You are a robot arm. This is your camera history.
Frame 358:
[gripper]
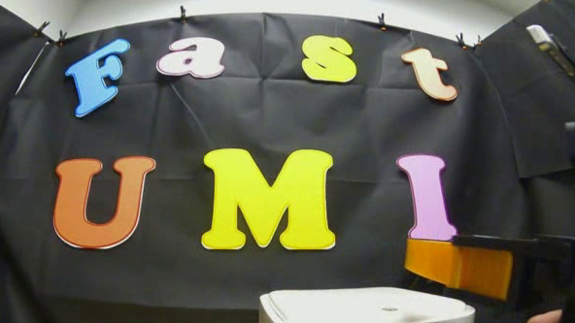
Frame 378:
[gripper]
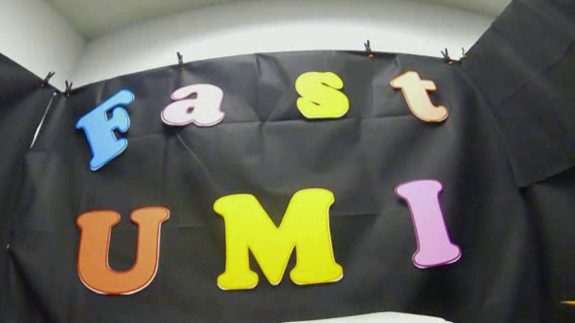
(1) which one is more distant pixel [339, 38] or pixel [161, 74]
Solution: Pixel [339, 38]
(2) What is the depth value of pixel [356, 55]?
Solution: 123.6 centimetres
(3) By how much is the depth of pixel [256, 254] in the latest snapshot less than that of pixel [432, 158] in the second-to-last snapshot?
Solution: 11.7 centimetres
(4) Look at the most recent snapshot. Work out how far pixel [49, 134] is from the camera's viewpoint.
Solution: 88.1 centimetres
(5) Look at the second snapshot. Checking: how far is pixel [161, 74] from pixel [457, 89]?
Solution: 109.1 centimetres
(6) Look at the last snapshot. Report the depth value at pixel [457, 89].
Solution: 101.0 centimetres
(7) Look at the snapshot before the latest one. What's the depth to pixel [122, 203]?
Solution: 67.6 centimetres
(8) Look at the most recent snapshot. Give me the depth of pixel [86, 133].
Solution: 92.4 centimetres
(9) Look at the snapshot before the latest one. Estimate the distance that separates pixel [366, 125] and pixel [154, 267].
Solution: 70.6 centimetres
